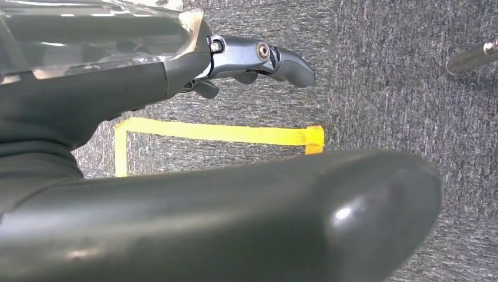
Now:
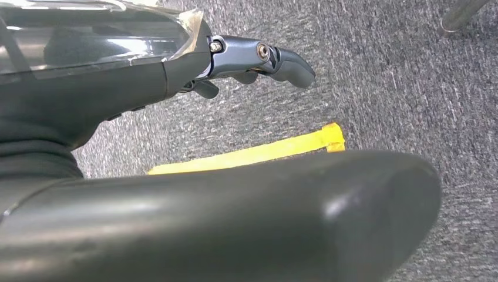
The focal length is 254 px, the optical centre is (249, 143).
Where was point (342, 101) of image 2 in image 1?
[334, 107]
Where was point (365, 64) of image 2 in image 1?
[366, 79]
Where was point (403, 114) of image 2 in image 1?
[384, 136]
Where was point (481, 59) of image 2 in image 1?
[466, 107]
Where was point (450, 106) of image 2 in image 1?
[425, 141]
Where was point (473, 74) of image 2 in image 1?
[455, 118]
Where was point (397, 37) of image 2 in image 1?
[404, 62]
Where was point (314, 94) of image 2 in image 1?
[310, 92]
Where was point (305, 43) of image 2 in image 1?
[316, 38]
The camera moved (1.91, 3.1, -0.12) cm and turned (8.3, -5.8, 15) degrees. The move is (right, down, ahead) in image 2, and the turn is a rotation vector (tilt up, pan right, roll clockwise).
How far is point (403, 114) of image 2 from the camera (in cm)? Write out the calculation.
Same point in image 1: (384, 136)
Lens distortion: small
Without the rotation = (384, 136) rotated by (-8.3, 5.8, -15) degrees = (416, 133)
Parallax in y = 133 - 114 = 19 px
Pixels from centre = 133 - 143 = -10 px
Depth = (focal length × move down - pixels from centre × move ahead) / parallax = (254 × 3.1 - (-10) × (-0.12)) / 19 = (787.4 - 1.2) / 19 = 786.2 / 19 = 41.4 cm
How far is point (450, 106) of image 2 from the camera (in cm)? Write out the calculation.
Same point in image 1: (425, 141)
Lens distortion: small
Without the rotation = (425, 141) rotated by (-8.3, 5.8, -15) degrees = (463, 126)
Parallax in y = 126 - 106 = 20 px
Pixels from centre = 126 - 143 = -17 px
Depth = (focal length × move down - pixels from centre × move ahead) / parallax = (254 × 3.1 - (-17) × (-0.12)) / 20 = (787.4 - 2.04) / 20 = 785.36 / 20 = 39.3 cm
